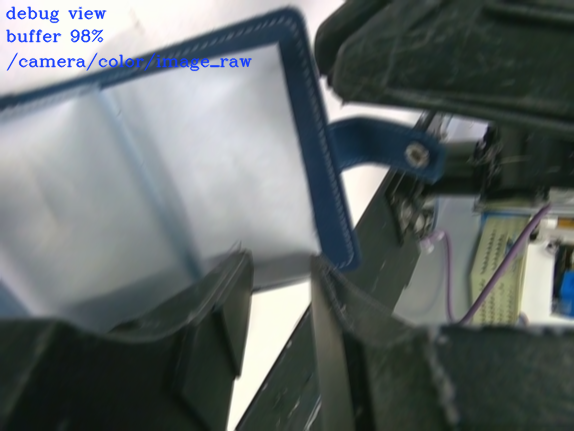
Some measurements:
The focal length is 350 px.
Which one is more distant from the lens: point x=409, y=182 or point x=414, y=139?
point x=409, y=182

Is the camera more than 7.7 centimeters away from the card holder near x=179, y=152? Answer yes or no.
yes

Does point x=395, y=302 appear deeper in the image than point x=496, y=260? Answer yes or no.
no

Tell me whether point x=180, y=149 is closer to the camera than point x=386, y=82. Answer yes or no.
no

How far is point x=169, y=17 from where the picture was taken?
roughly 14.7 centimeters

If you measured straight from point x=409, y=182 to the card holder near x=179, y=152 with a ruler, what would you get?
roughly 29.5 centimeters

